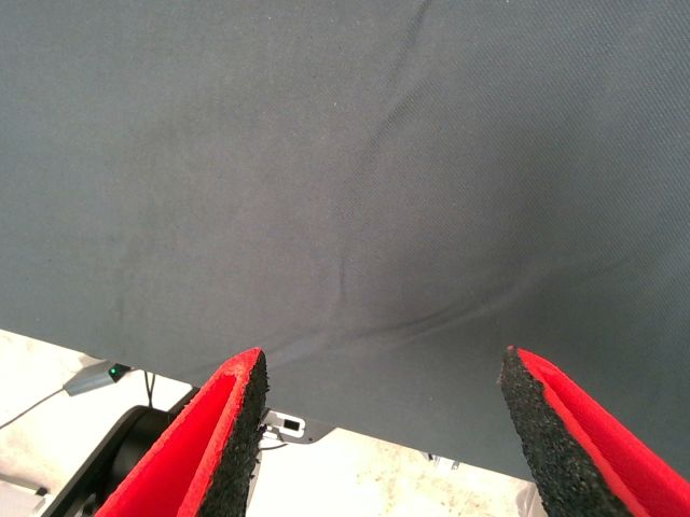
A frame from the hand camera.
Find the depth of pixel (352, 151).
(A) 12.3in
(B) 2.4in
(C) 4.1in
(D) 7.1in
D
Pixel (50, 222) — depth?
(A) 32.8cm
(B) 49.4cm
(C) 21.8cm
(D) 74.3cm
C
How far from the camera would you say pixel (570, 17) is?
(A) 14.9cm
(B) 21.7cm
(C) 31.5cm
A
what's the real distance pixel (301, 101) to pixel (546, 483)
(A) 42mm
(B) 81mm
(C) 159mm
C
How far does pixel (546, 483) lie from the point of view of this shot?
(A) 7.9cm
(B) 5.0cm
A
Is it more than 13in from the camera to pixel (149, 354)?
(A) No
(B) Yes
A
